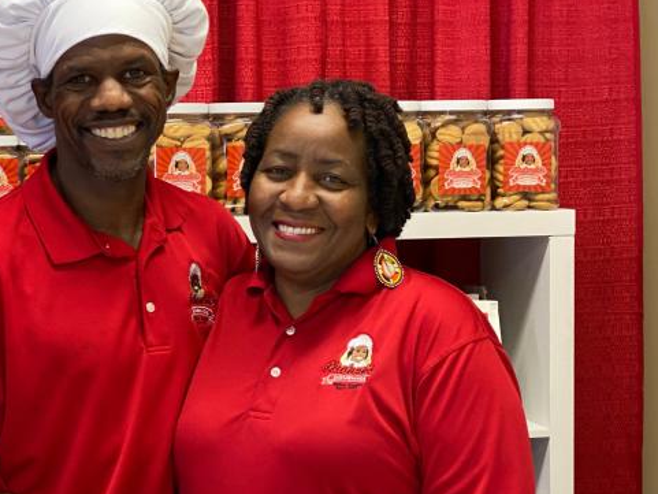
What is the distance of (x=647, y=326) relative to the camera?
3.28 metres

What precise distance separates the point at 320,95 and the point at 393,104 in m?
0.10

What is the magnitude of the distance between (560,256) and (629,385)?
56 centimetres

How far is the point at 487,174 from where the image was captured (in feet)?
8.82

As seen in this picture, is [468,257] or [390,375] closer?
[390,375]

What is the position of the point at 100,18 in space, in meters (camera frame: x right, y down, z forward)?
(-0.28, -0.28, 1.74)

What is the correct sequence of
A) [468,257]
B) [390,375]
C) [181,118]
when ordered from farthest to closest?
1. [468,257]
2. [181,118]
3. [390,375]

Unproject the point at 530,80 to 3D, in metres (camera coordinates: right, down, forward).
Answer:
(0.42, -0.35, 3.09)

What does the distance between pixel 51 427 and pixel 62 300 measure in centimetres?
15

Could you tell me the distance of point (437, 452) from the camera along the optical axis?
1.67 m

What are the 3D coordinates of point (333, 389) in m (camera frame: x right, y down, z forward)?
(0.00, 0.17, 1.70)

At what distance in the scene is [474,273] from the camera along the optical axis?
3079 mm

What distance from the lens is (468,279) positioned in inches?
121

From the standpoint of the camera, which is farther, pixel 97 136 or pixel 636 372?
pixel 636 372

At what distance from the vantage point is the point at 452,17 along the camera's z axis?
3.02 meters

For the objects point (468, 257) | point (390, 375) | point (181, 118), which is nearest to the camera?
point (390, 375)

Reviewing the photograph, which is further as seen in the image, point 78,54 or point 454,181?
point 454,181

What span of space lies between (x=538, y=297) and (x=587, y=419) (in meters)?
0.51

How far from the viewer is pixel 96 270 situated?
1752 millimetres

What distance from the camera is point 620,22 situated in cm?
312

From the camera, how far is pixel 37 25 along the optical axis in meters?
1.82

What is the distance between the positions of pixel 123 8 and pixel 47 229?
11.2 inches

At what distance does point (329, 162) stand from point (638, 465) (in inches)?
65.0
